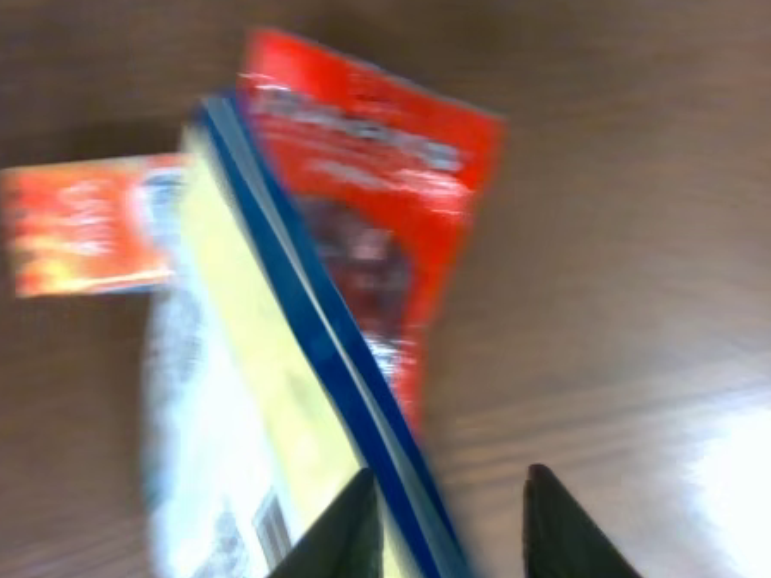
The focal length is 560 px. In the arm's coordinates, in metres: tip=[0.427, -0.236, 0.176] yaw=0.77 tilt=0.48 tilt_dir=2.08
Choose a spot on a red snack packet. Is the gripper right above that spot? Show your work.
Red snack packet: pixel (381, 150)
Spot straight below the gripper: (406, 371)
Error right in the picture ≈ -0.012 m
Error up in the picture ≈ 0.101 m
Picture right, in the arm's axes = (cos(yaw), sin(yaw)) = (cos(0.77), sin(0.77)) = (0.718, 0.696)
Picture up, in the arm's axes = (-sin(yaw), cos(yaw)) = (-0.696, 0.718)
Move = error right × picture right + error up × picture up = -0.012 × (0.718, 0.696) + 0.101 × (-0.696, 0.718) = (-0.079, 0.064) m
Goal = tip + move = (0.427, -0.236) + (-0.079, 0.064) = (0.348, -0.172) m
Length of the move = √((-0.079)² + 0.064²) = 0.102 m
Lined up (within 0.02 m)? 0.102 ≥ 0.02, so no
